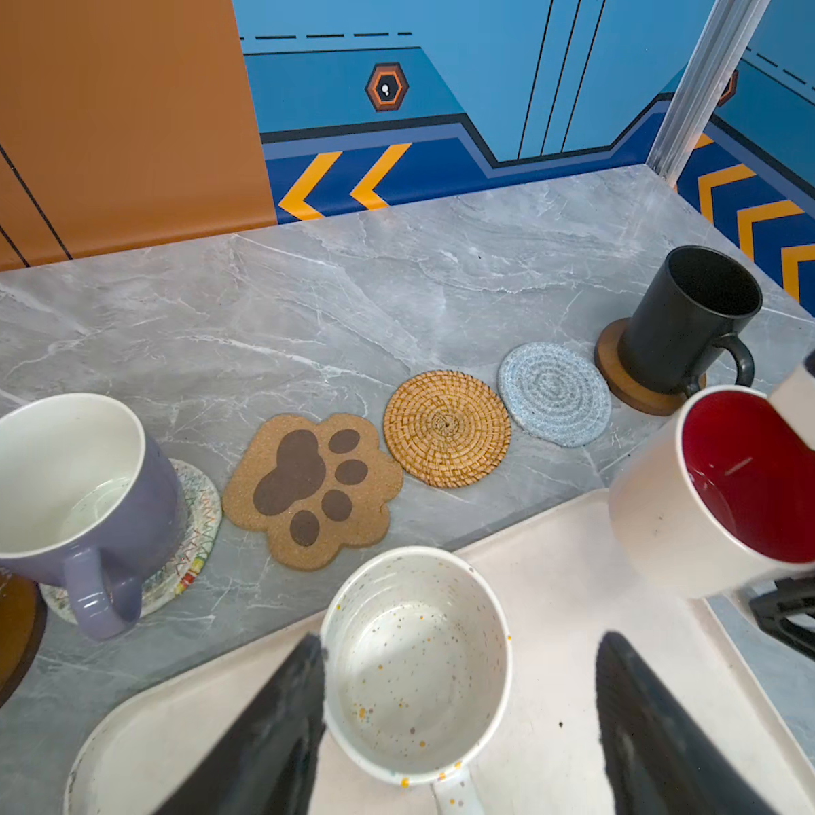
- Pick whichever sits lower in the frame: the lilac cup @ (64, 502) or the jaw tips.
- the jaw tips
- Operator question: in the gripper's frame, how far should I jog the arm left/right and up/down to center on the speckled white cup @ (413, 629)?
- left 29 mm, down 167 mm
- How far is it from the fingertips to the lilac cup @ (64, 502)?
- 328 mm
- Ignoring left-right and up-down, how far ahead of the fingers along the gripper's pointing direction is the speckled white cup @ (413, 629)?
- 139 mm
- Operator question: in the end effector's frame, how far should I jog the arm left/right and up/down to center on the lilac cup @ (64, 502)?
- left 256 mm, down 101 mm
